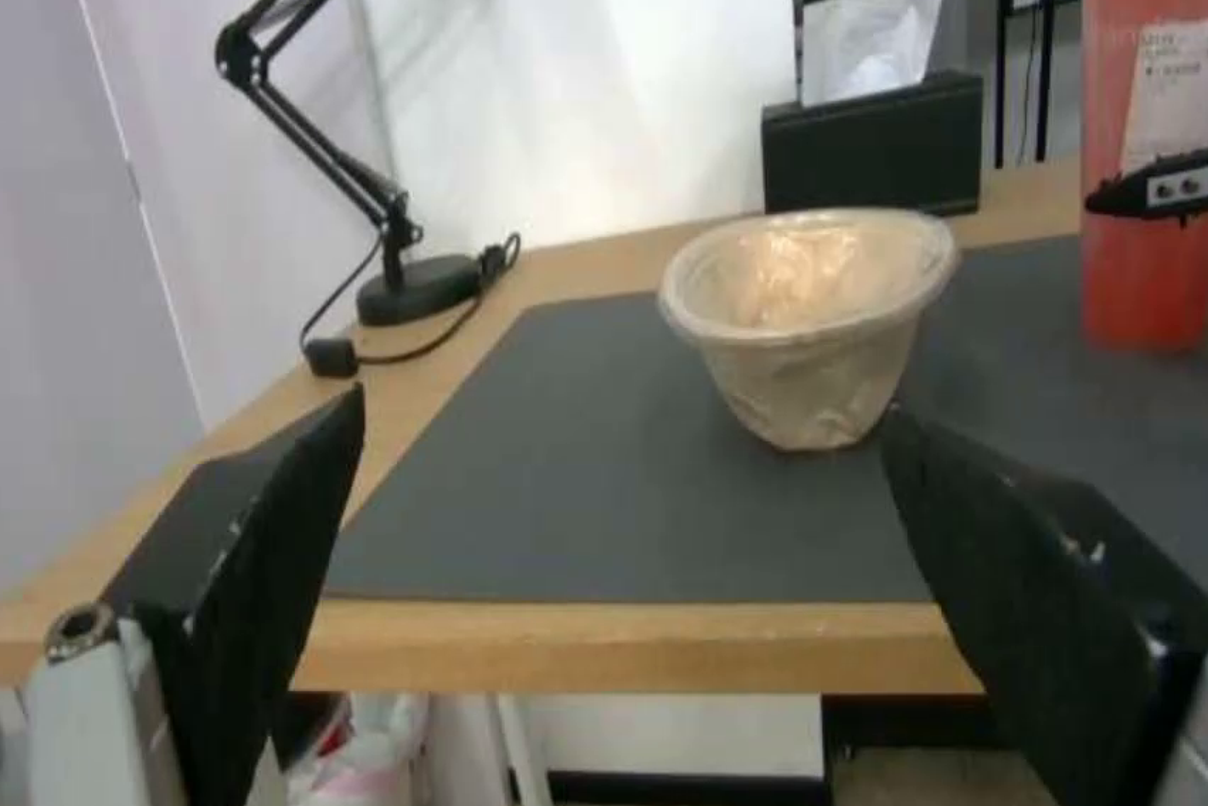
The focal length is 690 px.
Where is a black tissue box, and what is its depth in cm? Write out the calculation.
Pixel: (901, 148)
Edges: (762, 144), (981, 144)
Apparent span = 981 - 762 = 219 px
Physical span ≈ 19.8 cm
Depth = focal length * physical span / apparent span = 690 * 19.8 / 219 = 62.4 cm
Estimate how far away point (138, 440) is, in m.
0.994
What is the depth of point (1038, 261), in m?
0.512
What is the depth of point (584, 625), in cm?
30.5
